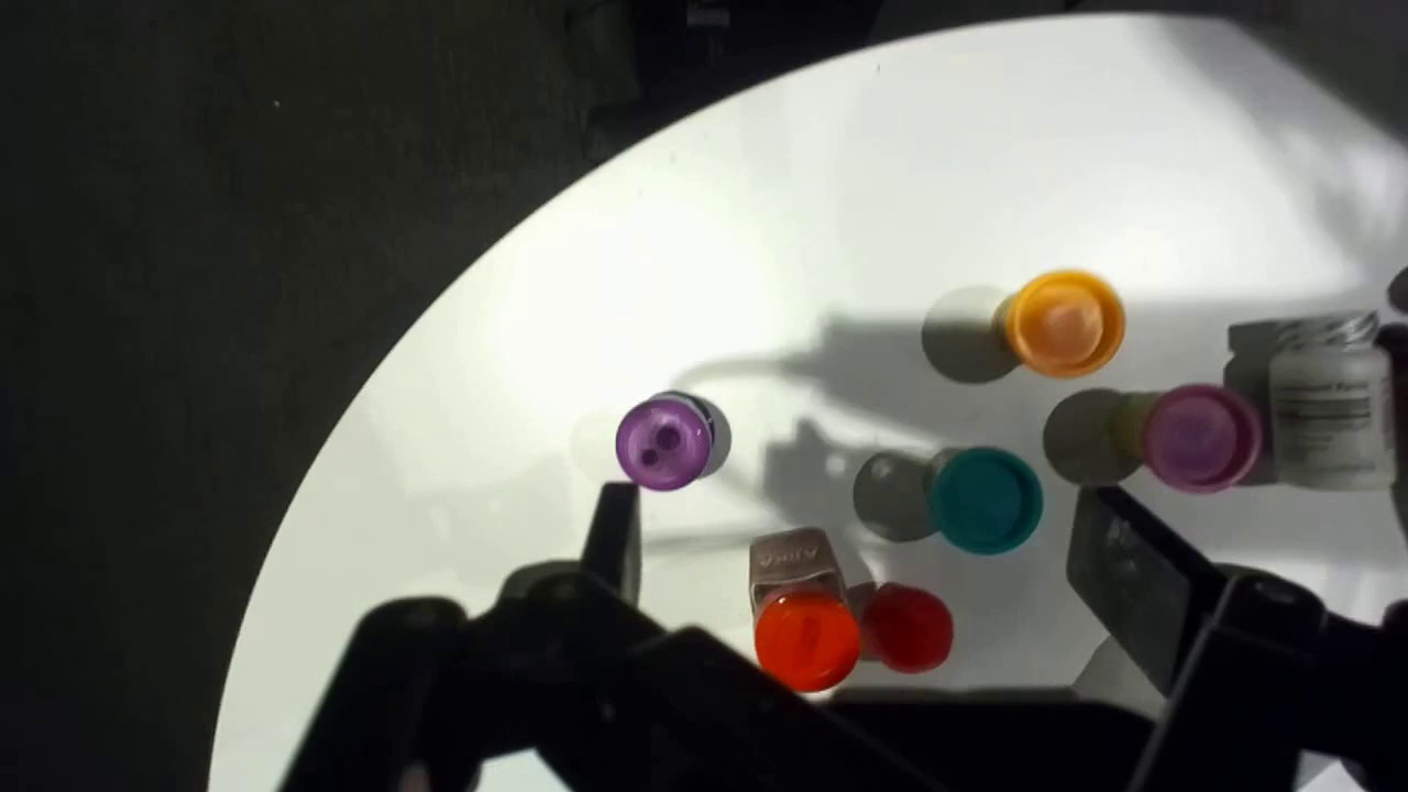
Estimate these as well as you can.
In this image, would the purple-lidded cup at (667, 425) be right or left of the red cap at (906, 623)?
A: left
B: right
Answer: A: left
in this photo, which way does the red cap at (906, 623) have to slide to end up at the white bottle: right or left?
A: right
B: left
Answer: A: right
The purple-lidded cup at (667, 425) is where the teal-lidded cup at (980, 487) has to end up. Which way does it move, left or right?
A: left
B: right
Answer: A: left
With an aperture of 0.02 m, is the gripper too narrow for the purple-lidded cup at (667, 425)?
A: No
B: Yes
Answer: B: Yes
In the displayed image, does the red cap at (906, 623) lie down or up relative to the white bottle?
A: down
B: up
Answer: A: down
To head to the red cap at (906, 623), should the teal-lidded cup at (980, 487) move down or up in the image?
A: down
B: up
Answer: A: down
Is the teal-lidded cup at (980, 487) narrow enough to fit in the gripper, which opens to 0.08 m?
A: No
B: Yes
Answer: B: Yes
